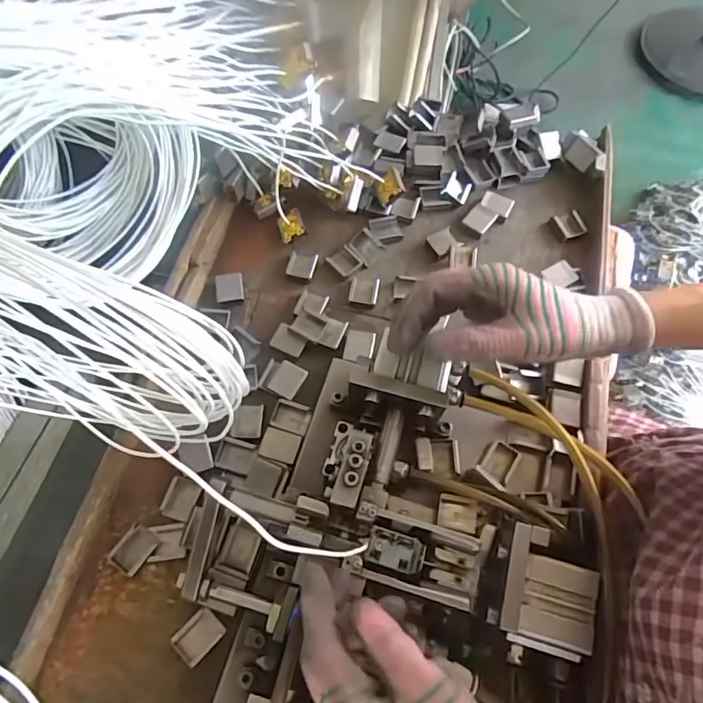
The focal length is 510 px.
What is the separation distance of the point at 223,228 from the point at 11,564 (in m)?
0.356

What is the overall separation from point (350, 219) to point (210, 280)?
0.532ft

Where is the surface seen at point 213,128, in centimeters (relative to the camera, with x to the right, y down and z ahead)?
(-12.7, -20.6, 47.4)

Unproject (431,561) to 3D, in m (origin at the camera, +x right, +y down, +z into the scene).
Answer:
(0.056, 0.148, 0.362)

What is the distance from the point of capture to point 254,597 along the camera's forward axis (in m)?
0.374

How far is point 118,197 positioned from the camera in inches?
20.11

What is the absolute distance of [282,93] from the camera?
1.632 ft

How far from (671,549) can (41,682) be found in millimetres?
441

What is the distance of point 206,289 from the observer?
0.526 meters

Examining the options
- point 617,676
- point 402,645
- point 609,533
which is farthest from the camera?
point 609,533

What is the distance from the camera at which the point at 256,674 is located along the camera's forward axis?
0.367 m

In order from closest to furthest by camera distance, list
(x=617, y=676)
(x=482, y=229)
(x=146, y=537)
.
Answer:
(x=617, y=676), (x=146, y=537), (x=482, y=229)

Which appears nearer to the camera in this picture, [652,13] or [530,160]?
[530,160]

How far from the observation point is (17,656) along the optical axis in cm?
36.3

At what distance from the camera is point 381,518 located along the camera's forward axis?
361 mm

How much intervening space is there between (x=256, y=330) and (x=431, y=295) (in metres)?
0.219

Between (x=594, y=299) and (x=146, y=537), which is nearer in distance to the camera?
(x=594, y=299)

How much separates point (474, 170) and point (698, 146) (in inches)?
58.99

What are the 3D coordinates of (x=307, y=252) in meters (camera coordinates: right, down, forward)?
(-0.046, -0.105, 0.543)

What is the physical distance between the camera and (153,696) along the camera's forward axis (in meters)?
0.380

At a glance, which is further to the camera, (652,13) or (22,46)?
(652,13)

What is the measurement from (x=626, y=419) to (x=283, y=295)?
36.0cm

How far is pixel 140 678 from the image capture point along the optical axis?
384 millimetres
